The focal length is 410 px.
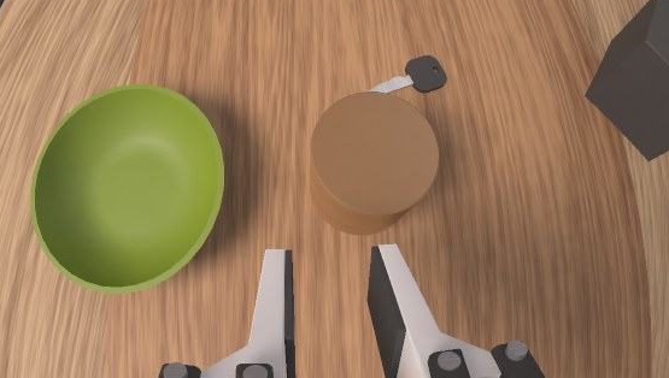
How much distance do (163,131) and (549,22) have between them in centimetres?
26.8

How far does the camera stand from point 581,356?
19.2 centimetres

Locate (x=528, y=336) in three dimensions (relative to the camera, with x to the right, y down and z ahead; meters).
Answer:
(0.105, 0.079, 0.194)

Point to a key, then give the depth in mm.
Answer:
[416,77], 226 mm

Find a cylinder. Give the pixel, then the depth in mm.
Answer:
(371, 161), 159 mm

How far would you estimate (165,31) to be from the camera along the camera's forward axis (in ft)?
0.75

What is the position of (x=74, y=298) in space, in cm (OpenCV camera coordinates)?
(-13.6, 6.1, 18.3)

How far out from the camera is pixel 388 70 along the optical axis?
0.23 metres

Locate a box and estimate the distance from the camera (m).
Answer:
(660,79), 0.179 m

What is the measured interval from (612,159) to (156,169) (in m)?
0.28

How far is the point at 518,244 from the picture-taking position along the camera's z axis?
0.679ft

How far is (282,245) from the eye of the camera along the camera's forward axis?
7.84 inches

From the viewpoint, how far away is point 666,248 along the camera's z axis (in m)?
0.21

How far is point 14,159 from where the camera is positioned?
0.20 meters

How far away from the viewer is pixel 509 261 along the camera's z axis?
0.20 meters

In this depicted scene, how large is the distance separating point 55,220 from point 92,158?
4.1cm

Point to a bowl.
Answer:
(127, 188)
